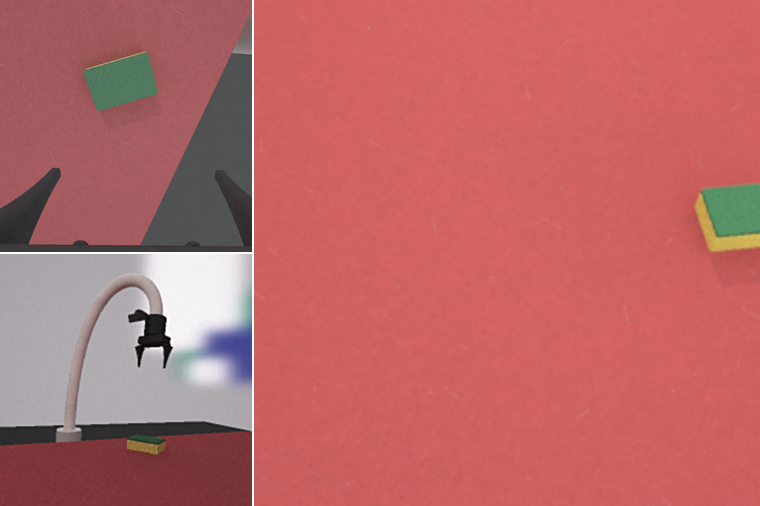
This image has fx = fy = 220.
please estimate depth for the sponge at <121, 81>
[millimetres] I'd estimate 333 mm.
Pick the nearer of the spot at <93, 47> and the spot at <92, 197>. I'd say the spot at <93, 47>.
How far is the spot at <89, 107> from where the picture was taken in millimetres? I'd say 381 mm.
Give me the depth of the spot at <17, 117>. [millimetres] 386 mm from the camera.
